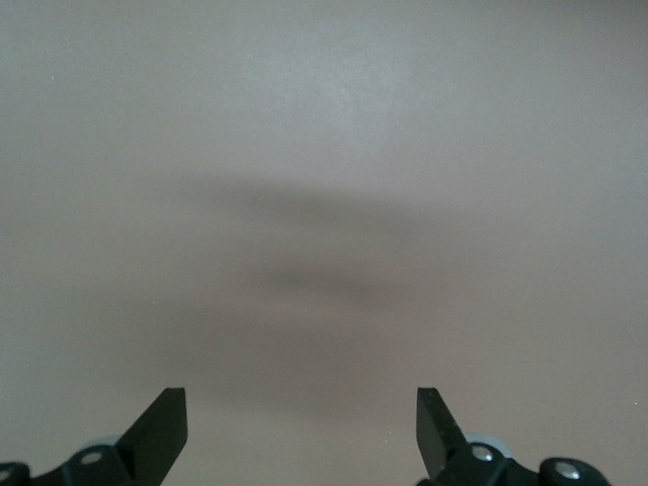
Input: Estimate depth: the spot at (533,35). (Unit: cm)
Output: 41.6 centimeters
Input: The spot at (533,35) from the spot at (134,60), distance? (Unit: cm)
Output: 43.6 centimeters
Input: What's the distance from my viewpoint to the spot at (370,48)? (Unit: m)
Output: 0.423 meters
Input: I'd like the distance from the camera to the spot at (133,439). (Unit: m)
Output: 0.115 meters
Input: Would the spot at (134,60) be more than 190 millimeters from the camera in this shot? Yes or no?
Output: yes
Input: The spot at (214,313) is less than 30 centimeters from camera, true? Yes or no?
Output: no
